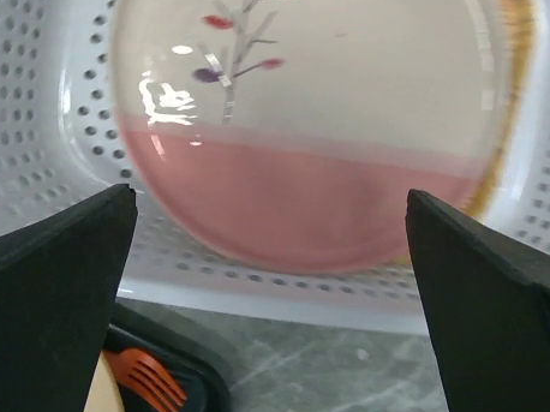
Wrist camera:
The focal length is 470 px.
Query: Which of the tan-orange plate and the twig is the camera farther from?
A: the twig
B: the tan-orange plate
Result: B
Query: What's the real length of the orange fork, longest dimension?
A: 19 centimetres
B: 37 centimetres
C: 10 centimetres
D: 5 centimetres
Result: D
